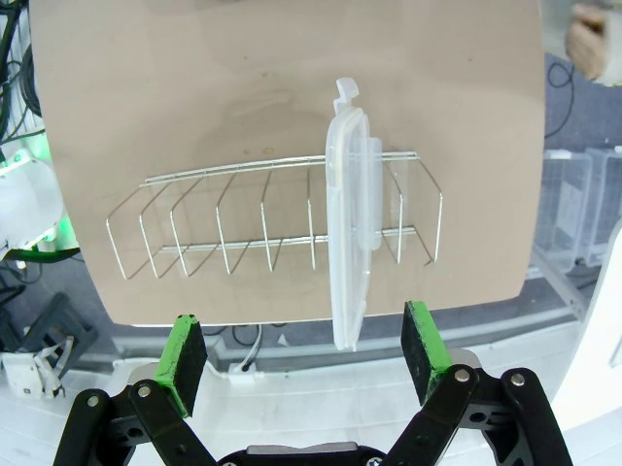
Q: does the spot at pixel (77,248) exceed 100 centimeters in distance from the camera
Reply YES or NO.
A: NO
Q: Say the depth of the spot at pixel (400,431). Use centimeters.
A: 123.4 centimeters from the camera.
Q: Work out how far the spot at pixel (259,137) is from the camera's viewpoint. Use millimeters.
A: It's roughly 350 millimeters from the lens.
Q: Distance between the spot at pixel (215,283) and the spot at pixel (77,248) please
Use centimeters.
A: Close to 36.1 centimeters.
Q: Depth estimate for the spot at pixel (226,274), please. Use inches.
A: The spot at pixel (226,274) sits about 16.7 inches away.
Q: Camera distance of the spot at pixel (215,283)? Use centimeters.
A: I'd say 43.0 centimeters.
